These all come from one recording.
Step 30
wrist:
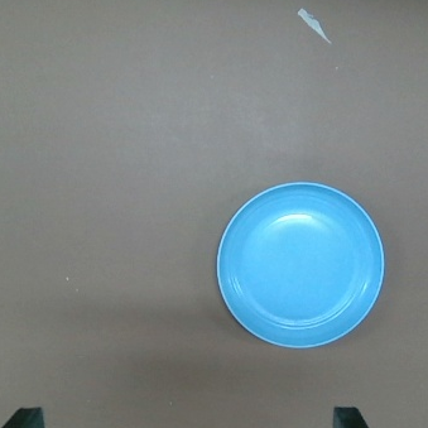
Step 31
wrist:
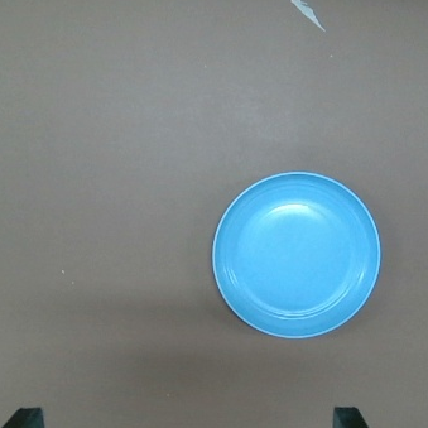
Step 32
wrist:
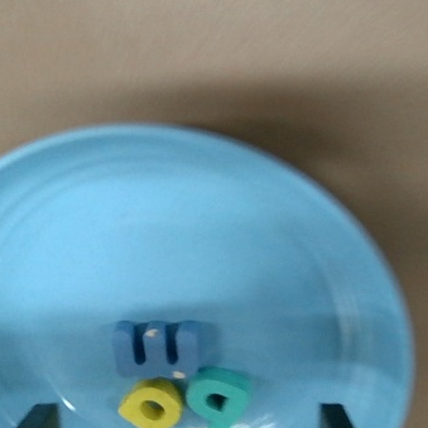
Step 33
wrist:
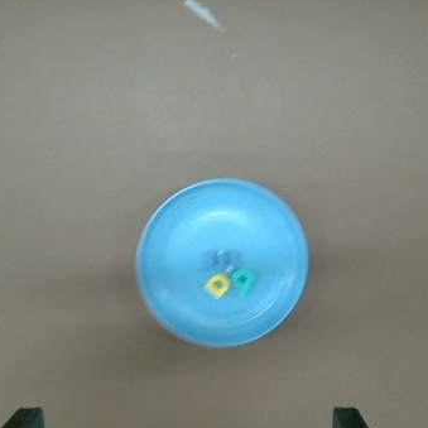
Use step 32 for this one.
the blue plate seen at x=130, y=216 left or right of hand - left
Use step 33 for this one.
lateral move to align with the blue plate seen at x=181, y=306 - left by 0.04 m
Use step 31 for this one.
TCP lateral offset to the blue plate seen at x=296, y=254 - right by 0.10 m
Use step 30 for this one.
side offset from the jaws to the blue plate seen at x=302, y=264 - right by 0.11 m
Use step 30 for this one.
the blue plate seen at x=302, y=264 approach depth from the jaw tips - 0.43 m
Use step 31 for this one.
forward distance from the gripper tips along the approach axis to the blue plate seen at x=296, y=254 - 0.43 m
